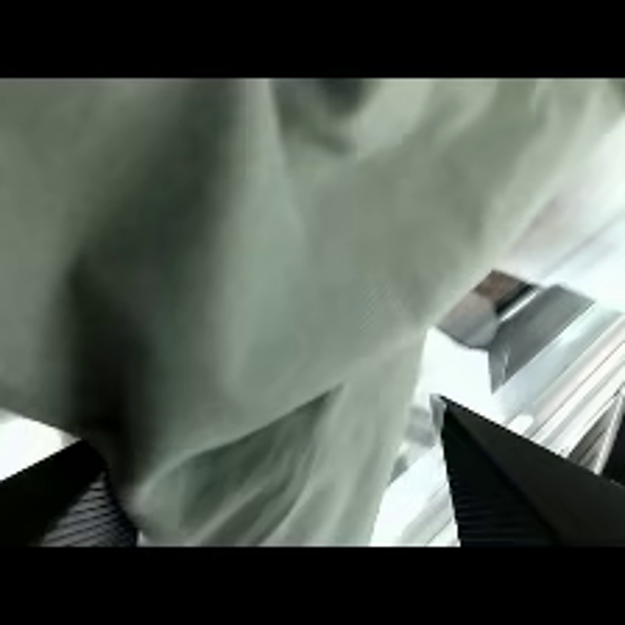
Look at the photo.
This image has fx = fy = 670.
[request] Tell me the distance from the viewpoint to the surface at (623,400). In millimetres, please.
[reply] 514
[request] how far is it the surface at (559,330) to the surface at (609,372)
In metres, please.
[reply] 0.134
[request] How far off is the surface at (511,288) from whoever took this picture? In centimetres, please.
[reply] 36.5
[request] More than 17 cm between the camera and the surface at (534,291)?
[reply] yes
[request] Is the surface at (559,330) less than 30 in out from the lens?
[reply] yes
